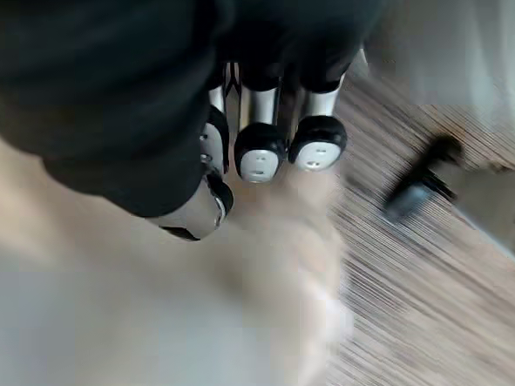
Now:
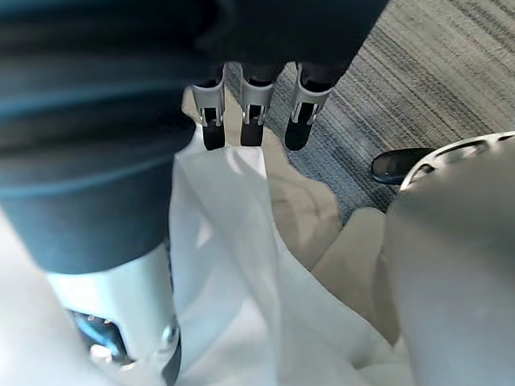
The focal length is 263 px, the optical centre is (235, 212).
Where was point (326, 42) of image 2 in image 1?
on the gripper
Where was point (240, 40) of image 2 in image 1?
on the gripper
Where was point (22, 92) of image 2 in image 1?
moved
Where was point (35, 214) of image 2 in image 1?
moved
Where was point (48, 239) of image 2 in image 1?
moved
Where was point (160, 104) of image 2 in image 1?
on the gripper
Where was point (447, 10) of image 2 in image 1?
out of view
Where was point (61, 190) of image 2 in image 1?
moved
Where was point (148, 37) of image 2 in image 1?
on the gripper
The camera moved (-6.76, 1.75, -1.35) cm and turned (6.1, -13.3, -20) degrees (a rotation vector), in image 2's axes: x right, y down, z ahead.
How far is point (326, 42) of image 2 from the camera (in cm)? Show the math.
Same point in image 1: it moves with the camera, so can't triangulate
Estimated depth ~ 7.3 cm
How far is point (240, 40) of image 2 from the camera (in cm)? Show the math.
Same point in image 1: it moves with the camera, so can't triangulate
Estimated depth ~ 6.2 cm
